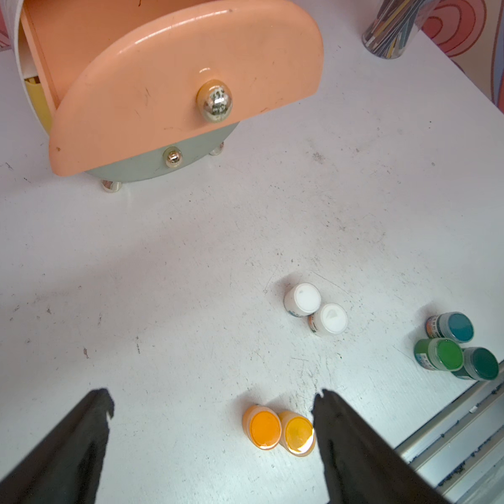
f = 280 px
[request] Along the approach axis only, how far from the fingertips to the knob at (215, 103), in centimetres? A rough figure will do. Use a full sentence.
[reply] Depth-wise, along the approach, the knob at (215, 103) lies in front of the fingers by 13 centimetres.
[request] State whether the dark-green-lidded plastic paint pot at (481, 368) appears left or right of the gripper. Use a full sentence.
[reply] Relative to the gripper, the dark-green-lidded plastic paint pot at (481, 368) is on the right.
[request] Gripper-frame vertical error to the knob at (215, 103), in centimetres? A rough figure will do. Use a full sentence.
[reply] For the arm to point straight at the knob at (215, 103), its up/down shift in the gripper's frame is 8 centimetres up.
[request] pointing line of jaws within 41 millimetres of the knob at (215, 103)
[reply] Nope
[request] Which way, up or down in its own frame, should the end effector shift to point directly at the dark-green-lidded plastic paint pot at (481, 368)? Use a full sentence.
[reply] For pointing at the dark-green-lidded plastic paint pot at (481, 368), the required vertical shift in the gripper's frame is down.
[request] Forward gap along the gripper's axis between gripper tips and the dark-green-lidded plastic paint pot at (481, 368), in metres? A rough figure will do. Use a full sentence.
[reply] Projected onto the approach axis, the distance from the fingertips to the dark-green-lidded plastic paint pot at (481, 368) comes to 0.16 metres.
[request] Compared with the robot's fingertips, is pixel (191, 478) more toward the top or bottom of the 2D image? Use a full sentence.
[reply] Pixel (191, 478) is closer to the bottom edge than the robot's fingertips.
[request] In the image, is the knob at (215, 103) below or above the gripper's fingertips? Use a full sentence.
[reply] The knob at (215, 103) appears above the gripper's fingertips in the image.
